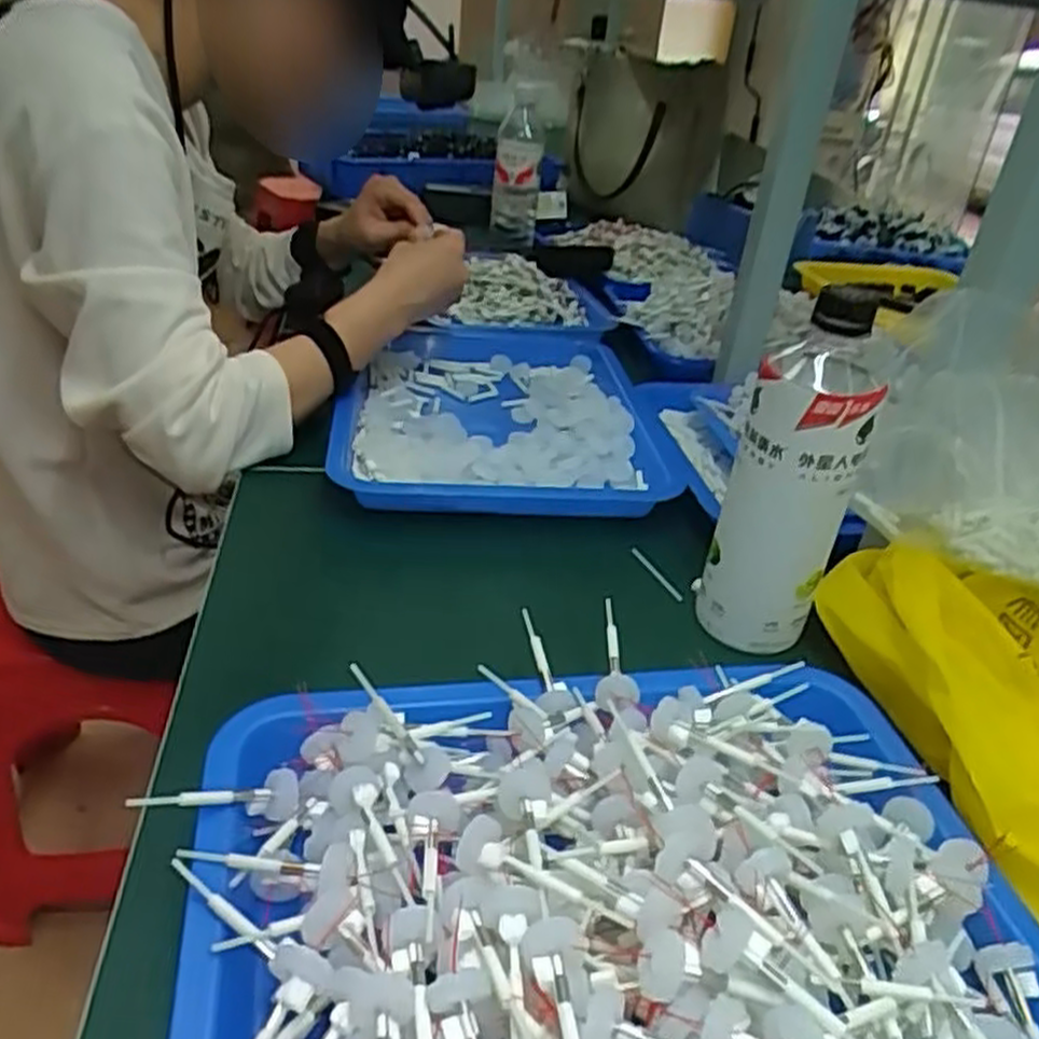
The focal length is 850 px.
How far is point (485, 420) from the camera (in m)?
0.71
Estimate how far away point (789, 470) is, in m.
0.46
